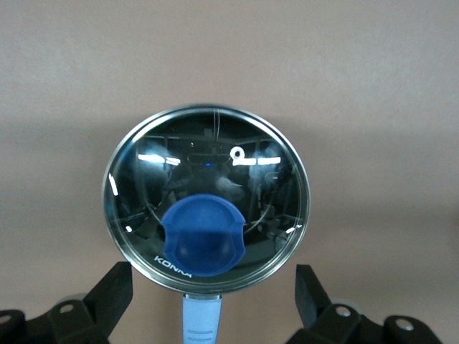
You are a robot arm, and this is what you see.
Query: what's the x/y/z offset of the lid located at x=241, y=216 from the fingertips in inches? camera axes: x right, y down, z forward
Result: (0.7, -1.4, 0.7)
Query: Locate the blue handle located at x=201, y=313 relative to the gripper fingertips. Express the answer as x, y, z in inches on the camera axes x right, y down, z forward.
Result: (-0.7, 2.8, 3.9)
